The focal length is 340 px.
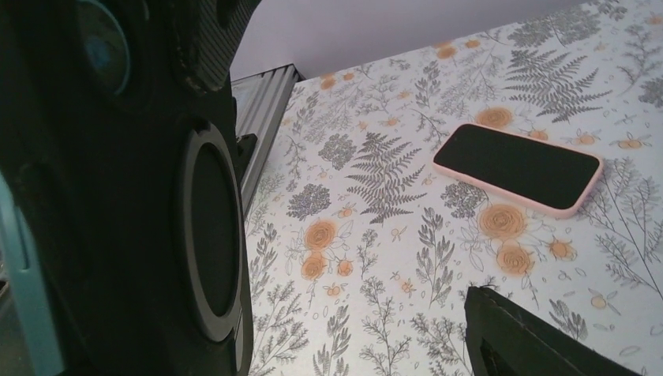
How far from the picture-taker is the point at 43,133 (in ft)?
0.149

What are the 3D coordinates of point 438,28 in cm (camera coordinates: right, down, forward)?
(18.8, -28.0, 59.2)

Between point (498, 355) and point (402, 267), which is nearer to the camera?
point (498, 355)

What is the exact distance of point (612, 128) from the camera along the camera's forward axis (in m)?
0.339

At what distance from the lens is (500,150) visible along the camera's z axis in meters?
0.364

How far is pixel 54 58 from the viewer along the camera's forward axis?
0.045 meters

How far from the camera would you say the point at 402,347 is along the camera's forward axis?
11.39 inches

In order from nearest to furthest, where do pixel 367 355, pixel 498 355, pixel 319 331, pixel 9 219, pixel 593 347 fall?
pixel 9 219
pixel 498 355
pixel 593 347
pixel 367 355
pixel 319 331

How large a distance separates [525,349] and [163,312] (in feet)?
0.220

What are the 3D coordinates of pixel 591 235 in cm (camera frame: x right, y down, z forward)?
(22.2, 4.1, 28.6)

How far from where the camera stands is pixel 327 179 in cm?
45.6

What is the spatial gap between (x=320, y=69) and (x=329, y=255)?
0.457 meters

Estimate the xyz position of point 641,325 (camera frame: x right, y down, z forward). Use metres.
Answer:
(0.220, 0.097, 0.237)

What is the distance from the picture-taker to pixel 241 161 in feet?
1.794

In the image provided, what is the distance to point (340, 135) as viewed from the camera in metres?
0.504

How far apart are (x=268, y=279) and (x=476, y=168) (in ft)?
0.860

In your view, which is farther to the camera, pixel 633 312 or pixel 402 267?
pixel 402 267

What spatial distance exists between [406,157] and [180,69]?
14.72 inches

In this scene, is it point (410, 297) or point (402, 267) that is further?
point (402, 267)

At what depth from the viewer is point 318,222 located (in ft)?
1.363

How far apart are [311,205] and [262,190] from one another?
97mm

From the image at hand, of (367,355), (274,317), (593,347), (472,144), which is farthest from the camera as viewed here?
(472,144)

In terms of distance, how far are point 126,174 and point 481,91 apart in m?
0.471
